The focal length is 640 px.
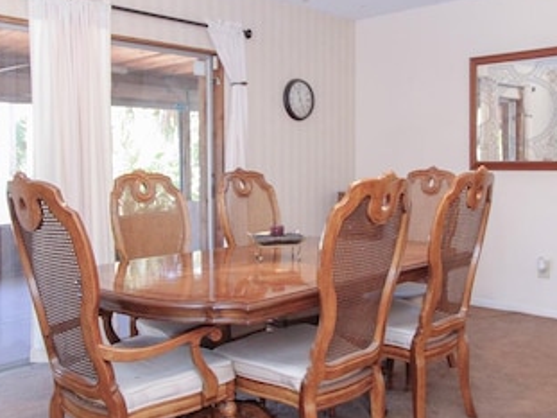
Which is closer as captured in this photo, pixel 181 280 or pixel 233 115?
pixel 181 280

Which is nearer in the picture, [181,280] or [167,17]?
[181,280]

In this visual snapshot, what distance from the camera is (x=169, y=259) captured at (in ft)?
9.34

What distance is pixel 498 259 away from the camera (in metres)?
5.22

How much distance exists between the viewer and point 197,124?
4.75 m

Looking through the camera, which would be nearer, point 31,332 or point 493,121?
point 31,332

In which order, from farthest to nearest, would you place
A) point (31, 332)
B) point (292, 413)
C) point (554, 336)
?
point (554, 336)
point (31, 332)
point (292, 413)

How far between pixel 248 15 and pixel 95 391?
3.64 meters

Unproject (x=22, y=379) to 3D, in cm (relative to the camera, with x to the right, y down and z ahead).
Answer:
(-141, 93, 339)

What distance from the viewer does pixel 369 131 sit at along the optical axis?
19.4ft

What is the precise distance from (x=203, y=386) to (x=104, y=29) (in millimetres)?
2517

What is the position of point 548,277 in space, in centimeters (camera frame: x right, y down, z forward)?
(200, 51, 497)

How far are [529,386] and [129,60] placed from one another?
3069mm

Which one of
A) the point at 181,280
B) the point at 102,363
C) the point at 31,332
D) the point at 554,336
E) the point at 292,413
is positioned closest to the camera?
the point at 102,363

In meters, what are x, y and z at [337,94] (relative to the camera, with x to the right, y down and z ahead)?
(0.52, -1.03, 5.80)

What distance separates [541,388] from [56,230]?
2644 mm

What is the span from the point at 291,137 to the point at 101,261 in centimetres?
212

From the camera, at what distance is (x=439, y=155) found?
5486mm

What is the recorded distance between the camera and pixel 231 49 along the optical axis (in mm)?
4681

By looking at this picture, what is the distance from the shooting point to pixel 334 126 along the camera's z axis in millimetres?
5746

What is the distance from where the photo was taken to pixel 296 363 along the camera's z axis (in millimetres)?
2189

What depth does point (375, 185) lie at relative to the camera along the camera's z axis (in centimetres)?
200

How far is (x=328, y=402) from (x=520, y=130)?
3544 millimetres
